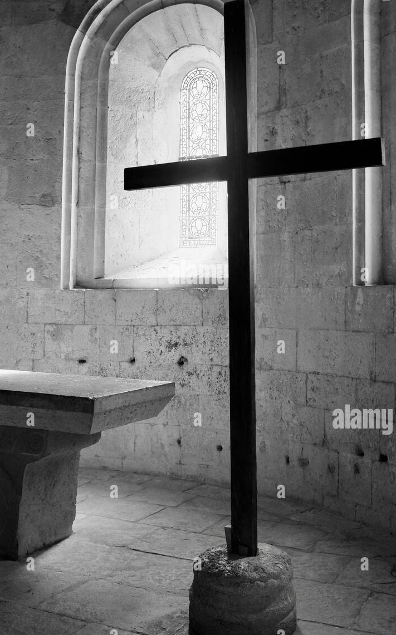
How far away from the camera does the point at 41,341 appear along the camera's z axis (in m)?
5.61

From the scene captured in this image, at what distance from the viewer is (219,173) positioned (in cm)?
275

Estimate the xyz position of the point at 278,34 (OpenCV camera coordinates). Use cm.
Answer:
(58, -205, 468)

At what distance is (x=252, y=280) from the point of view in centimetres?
267

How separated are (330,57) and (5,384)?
2984 millimetres

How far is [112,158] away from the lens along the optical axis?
569 cm

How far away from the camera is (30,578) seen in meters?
3.21

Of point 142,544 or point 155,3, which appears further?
point 155,3

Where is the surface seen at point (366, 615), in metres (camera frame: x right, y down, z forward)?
(0.72, 1.28, 2.82)

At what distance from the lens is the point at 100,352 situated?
17.9 feet

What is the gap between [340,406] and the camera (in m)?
4.28

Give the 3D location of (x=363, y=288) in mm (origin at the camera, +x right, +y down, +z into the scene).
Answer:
(1046, -187, 4117)

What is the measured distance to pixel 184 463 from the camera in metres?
5.20

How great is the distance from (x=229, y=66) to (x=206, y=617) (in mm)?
2214

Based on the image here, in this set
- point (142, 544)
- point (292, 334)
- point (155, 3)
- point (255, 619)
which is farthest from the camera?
point (155, 3)

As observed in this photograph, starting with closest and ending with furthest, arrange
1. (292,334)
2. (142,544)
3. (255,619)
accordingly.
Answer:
(255,619), (142,544), (292,334)

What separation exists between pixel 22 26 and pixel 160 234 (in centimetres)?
216

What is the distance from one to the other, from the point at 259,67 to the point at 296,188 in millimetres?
987

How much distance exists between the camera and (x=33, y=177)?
18.3 ft

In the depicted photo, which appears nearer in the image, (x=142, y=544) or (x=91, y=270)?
(x=142, y=544)

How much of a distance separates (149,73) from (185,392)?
2885 millimetres

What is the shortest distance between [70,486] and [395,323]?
2131 mm

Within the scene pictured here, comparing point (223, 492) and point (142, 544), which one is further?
point (223, 492)
